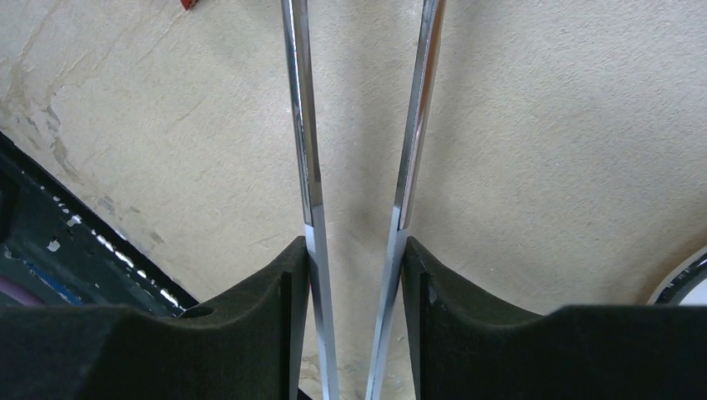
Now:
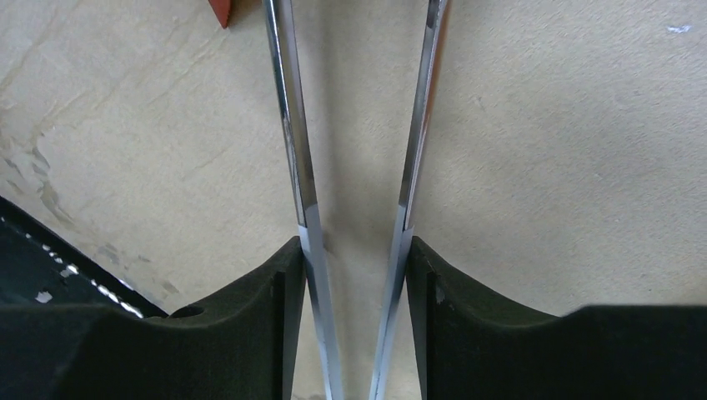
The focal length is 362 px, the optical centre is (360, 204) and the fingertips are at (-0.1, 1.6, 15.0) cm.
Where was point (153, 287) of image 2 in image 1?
[143, 238]
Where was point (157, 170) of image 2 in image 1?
[144, 123]
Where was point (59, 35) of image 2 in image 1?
[68, 3]
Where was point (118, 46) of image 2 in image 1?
[113, 10]
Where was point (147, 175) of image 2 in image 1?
[136, 128]
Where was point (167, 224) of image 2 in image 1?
[154, 175]
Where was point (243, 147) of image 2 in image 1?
[215, 99]
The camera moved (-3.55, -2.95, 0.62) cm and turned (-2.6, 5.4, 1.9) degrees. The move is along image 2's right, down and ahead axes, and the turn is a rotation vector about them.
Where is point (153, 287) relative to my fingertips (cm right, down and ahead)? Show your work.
In image 1: (143, 238)
Lens distortion: small
Without the rotation = (143, 238) rotated by (2.6, -5.4, -1.9) degrees = (96, 231)
Parallax in x = 96 - 153 = -57 px
Pixels from centre = 96 - 360 = -264 px
Depth = (focal length * move right - pixels from centre * move ahead) / parallax = (362 * (-3.55) - (-264) * 0.62) / (-57) = (-1285.1 - (-163.68)) / (-57) = -1121.42 / (-57) = 19.7 cm
Right of the camera: about -11.4 cm
Down from the camera: about 4.6 cm
From the fingertips = (right, down, depth) - fingertips = (-11.4, 4.6, 19.7) - (-0.1, 1.6, 15.0) = (-11.3, 3.0, 4.7) cm
If I closed now, would that point be between the fingertips? no
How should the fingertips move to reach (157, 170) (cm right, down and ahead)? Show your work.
In image 1: (144, 123)
Lens distortion: small
Without the rotation = (144, 123) rotated by (2.6, -5.4, -1.9) degrees = (89, 108)
Parallax in x = 89 - 157 = -68 px
Pixels from centre = 89 - 360 = -271 px
Depth = (focal length * move right - pixels from centre * move ahead) / parallax = (362 * (-3.55) - (-271) * 0.62) / (-68) = (-1285.1 - (-168.02)) / (-68) = -1117.08 / (-68) = 16.4 cm
Right of the camera: about -9.3 cm
Down from the camera: about -1.6 cm
From the fingertips = (right, down, depth) - fingertips = (-9.3, -1.6, 16.4) - (-0.1, 1.6, 15.0) = (-9.2, -3.2, 1.4) cm
If I closed now, would that point be between the fingertips? no
